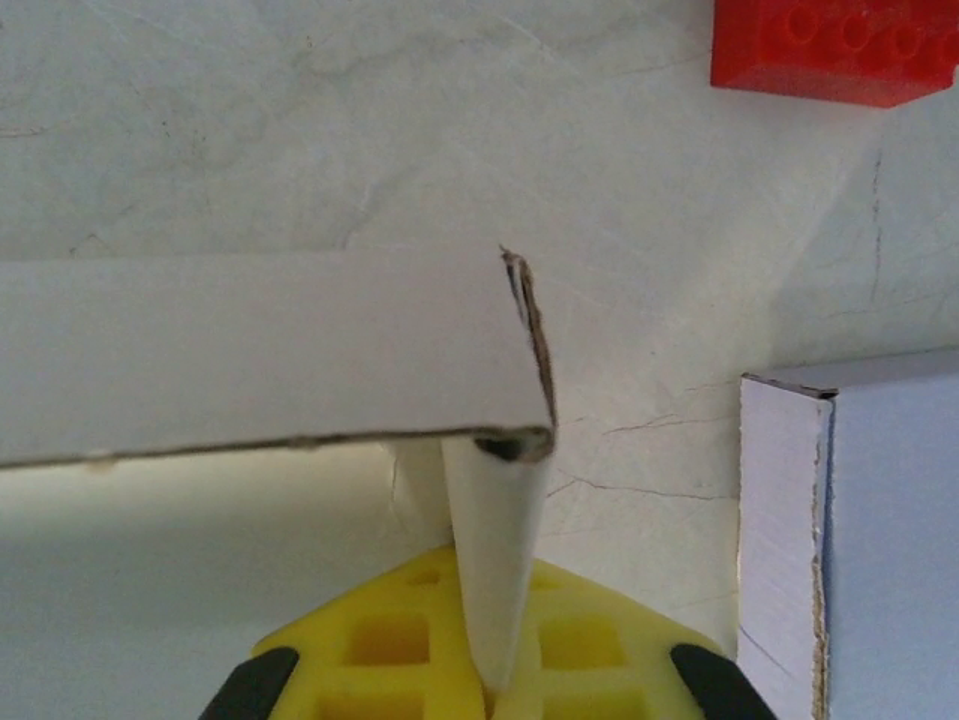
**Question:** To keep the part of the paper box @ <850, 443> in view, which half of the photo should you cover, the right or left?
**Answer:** Left

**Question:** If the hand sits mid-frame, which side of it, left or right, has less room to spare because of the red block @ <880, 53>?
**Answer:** Right

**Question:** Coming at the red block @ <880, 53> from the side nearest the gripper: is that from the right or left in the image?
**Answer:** Left

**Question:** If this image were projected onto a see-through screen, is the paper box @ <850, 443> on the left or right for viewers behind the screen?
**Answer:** Left

